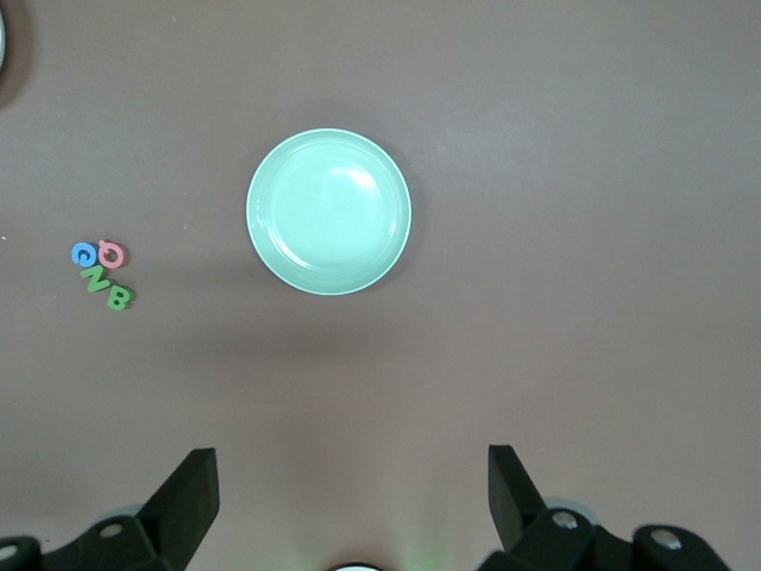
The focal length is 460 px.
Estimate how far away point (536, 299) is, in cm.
59.3
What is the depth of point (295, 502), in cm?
65.8
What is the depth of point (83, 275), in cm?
59.4
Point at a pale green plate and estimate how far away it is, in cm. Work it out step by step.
Pixel: (329, 211)
Endpoints: (245, 212), (412, 212)
Span in pixels = 412 - 245 = 167 px
True span ≈ 19.9 cm
Depth = focal length · true span / span in pixels = 460 · 19.9 / 167 = 54.8 cm
